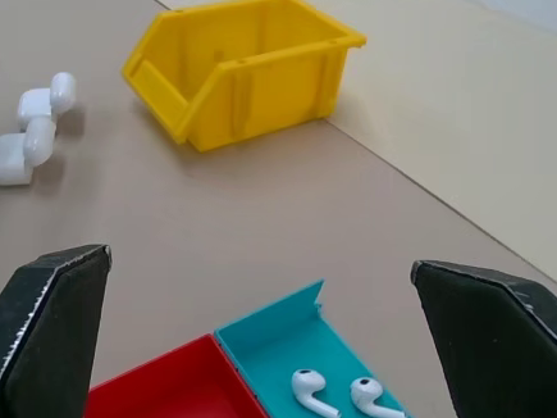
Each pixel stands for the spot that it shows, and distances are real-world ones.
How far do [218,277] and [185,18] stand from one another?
0.792 ft

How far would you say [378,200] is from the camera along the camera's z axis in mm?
381

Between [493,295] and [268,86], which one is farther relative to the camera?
[268,86]

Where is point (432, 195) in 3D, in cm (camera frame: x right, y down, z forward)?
(11.3, -1.0, 38.9)

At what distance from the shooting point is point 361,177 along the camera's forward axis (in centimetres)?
40.0

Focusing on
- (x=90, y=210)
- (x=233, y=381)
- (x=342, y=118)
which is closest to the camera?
(x=233, y=381)

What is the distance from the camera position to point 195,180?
37.9cm

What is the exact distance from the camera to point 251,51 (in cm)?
48.4

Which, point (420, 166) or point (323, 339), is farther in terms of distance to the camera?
point (420, 166)

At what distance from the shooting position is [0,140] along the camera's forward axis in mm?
362

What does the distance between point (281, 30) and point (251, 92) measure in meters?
0.108

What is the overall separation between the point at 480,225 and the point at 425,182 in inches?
2.12

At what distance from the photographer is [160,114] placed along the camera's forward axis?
39.3 centimetres

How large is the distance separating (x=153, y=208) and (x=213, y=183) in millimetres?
51

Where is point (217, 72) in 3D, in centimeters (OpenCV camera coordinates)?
(-4.5, -9.8, 36.5)

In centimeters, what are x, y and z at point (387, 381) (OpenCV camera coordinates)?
(5.6, 8.9, 26.2)

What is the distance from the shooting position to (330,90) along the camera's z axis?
45.3 cm

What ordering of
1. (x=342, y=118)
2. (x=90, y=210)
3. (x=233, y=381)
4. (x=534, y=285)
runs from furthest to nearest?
(x=342, y=118) → (x=90, y=210) → (x=233, y=381) → (x=534, y=285)

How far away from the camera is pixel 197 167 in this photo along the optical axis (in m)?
0.393

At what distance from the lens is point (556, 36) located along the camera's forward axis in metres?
0.626

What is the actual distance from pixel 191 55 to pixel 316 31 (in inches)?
4.36

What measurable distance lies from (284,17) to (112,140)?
193 millimetres

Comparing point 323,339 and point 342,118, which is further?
point 342,118
